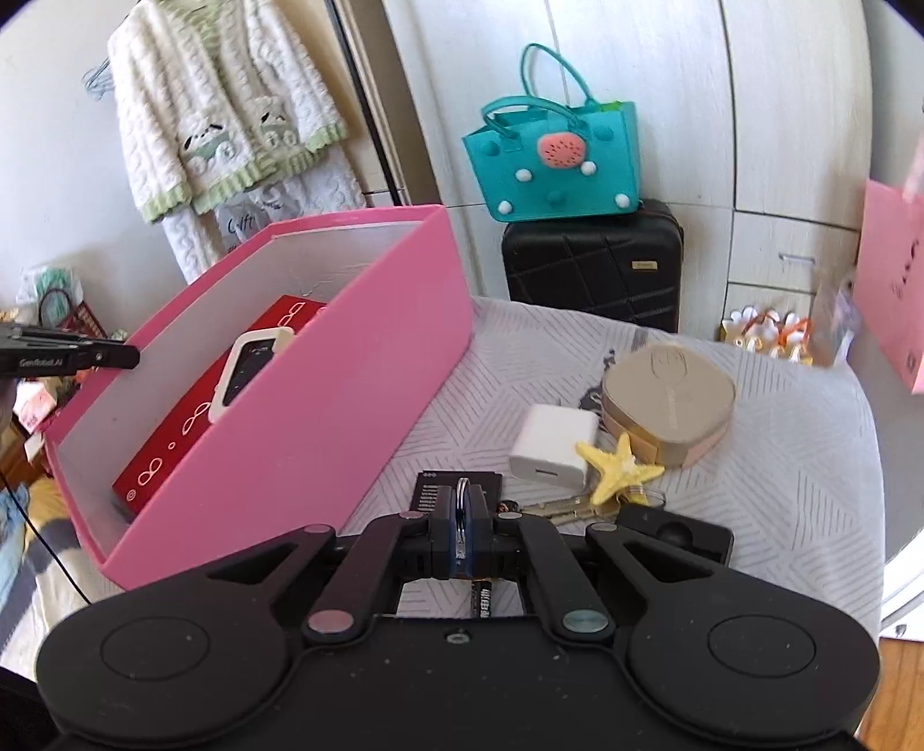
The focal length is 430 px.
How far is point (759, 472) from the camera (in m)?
0.20
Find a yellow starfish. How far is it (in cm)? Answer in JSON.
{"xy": [621, 465], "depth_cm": 20.6}
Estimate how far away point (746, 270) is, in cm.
82.5
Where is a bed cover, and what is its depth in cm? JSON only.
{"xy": [779, 462], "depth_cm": 19.8}
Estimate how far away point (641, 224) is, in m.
0.70
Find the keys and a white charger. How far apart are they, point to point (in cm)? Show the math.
Keys: pixel (563, 509), depth: about 21.9 cm
White charger: pixel (551, 442), depth: about 22.7 cm
Difference in the image plane: about 3.6 cm
Depth difference = 22.7 - 21.9 = 0.8 cm
Straight-line distance = sqrt(difference in the image plane^2 + depth difference^2) = sqrt(3.6^2 + 0.8^2) = 3.7 cm
